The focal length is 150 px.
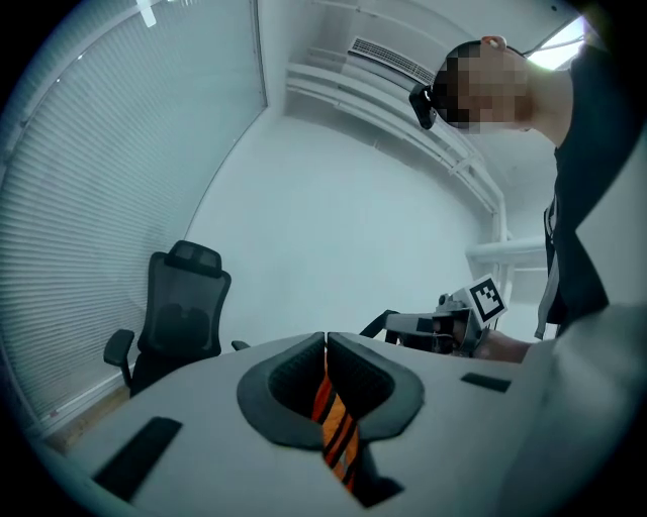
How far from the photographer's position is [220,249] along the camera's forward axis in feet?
3.517

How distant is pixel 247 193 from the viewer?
3.822 ft

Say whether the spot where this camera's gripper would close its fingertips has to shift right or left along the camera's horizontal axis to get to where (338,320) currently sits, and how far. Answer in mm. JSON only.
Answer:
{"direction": "right", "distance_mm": 103}

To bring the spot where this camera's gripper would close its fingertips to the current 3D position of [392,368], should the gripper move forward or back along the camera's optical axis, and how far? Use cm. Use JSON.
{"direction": "back", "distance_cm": 5.4}

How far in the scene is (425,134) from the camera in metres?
1.170

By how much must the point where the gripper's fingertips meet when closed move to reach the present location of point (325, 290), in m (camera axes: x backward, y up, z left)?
(-1.117, -0.217, 0.008)

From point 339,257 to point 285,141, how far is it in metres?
1.284

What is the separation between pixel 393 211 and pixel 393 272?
1.998 feet

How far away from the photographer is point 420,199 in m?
1.520

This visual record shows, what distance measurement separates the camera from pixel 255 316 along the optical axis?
110.2 cm

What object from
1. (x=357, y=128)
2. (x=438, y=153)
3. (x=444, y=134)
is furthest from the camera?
(x=357, y=128)

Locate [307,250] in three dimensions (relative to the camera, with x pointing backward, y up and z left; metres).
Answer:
(-1.231, 0.052, 0.139)

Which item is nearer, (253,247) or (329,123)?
(253,247)

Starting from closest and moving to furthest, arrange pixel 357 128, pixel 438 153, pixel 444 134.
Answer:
pixel 444 134, pixel 438 153, pixel 357 128

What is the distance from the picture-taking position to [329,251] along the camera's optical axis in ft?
4.147

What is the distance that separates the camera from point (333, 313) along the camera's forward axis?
4.001 feet

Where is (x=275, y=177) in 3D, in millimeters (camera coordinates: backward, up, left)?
(-1238, 719, 442)

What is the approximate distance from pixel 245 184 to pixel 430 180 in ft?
6.901

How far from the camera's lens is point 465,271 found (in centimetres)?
156.0

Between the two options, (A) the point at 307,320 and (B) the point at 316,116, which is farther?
(B) the point at 316,116

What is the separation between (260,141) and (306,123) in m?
0.575

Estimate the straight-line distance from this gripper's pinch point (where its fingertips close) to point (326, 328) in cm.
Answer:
121.8

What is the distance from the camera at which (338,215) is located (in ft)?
4.306

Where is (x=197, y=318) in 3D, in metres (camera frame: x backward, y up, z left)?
(-0.713, -0.364, 0.753)

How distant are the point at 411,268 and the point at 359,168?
1147 mm

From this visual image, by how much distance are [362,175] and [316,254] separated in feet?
3.089

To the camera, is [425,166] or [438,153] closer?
[438,153]
